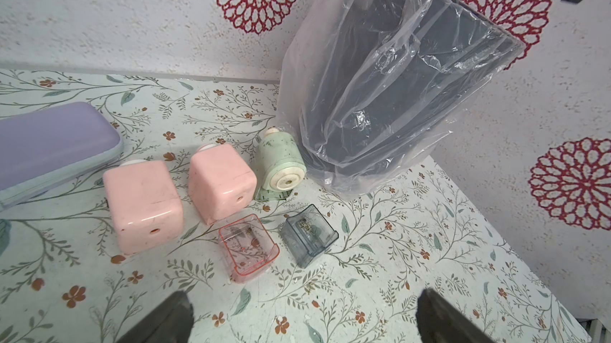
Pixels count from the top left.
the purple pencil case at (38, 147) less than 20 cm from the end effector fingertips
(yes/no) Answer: no
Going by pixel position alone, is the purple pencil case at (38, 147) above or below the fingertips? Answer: above
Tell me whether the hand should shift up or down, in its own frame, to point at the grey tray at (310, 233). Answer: down
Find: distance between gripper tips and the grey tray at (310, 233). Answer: roughly 23.3 cm
